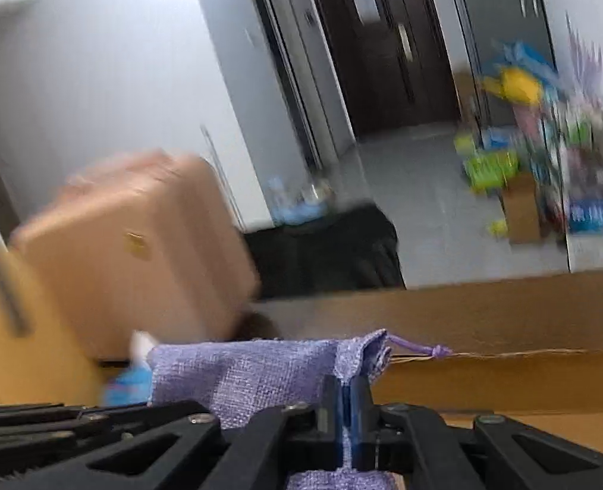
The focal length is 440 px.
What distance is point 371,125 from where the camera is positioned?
455.2cm

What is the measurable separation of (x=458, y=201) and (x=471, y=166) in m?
0.236

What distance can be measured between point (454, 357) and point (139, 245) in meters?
0.337

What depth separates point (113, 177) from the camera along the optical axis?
51.1 centimetres

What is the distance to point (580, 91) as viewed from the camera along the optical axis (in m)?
1.794

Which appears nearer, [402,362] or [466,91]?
[402,362]

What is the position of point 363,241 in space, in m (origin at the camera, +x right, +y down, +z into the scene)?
(0.160, -0.010, 1.139)

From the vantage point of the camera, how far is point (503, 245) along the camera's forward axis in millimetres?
1973

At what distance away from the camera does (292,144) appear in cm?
337.9

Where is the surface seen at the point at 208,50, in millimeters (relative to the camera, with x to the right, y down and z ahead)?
(-585, -1188, 2489)

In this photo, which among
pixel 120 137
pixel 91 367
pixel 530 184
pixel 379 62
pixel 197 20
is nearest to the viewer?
pixel 91 367

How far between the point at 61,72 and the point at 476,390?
11.681 ft

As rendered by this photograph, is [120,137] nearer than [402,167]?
Yes

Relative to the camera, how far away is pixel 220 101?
8.599ft

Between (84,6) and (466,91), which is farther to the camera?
(466,91)

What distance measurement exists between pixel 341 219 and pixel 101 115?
2548 millimetres

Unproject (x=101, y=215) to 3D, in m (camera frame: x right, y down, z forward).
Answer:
(-0.224, -0.036, 0.459)

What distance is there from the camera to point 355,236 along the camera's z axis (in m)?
1.142

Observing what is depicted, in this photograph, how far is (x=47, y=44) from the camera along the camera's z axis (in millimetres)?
2795

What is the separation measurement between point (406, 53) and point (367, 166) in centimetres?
134.7

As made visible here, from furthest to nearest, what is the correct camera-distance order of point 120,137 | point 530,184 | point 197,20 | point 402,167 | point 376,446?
point 402,167
point 120,137
point 197,20
point 530,184
point 376,446

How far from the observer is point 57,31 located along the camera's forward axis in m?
2.722

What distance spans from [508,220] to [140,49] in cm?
245.0
